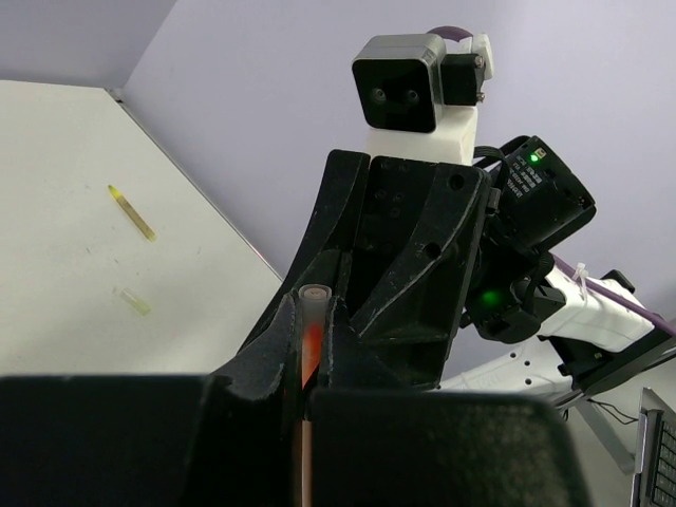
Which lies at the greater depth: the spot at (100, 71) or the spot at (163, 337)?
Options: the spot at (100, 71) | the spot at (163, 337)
the spot at (100, 71)
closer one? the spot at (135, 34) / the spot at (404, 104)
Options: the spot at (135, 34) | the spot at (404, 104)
the spot at (404, 104)
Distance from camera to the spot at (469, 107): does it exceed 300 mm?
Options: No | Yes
No
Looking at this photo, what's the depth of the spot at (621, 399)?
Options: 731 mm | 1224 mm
731 mm
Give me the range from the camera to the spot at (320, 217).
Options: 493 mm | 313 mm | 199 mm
199 mm
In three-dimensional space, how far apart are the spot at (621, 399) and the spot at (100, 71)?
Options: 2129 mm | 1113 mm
1113 mm
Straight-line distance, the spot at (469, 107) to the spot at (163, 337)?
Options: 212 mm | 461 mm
461 mm
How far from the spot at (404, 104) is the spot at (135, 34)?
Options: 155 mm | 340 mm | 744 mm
744 mm
